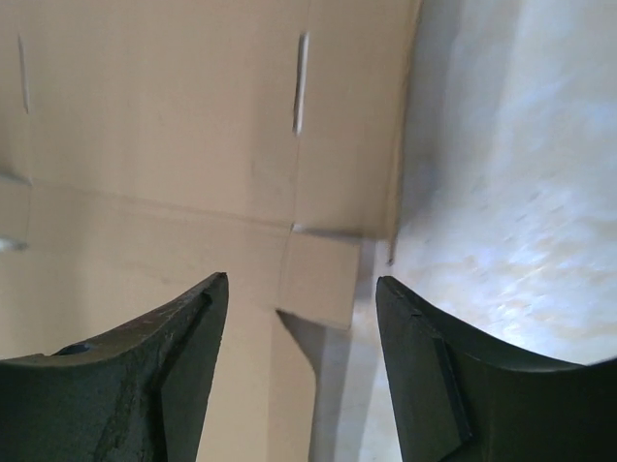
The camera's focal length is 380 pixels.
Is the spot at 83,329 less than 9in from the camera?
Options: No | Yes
No
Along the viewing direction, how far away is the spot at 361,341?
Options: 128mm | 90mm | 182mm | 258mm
258mm
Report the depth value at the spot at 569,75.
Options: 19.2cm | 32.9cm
19.2cm
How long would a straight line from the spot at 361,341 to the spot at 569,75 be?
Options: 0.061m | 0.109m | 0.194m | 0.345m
0.194m
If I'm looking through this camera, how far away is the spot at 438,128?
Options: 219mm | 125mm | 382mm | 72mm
219mm
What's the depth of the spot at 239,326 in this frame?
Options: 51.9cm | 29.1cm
29.1cm
